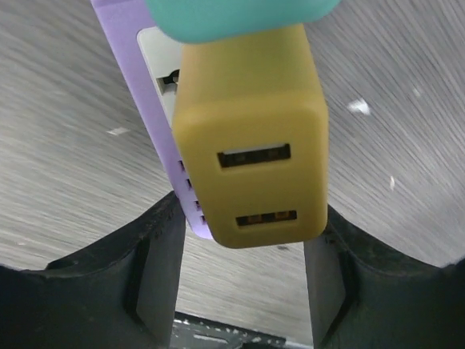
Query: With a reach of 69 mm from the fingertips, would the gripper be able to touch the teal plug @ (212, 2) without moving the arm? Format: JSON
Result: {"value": false}
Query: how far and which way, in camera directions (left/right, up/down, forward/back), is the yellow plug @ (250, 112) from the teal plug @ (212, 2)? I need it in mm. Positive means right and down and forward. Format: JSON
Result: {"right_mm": 6, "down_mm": 18, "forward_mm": 5}
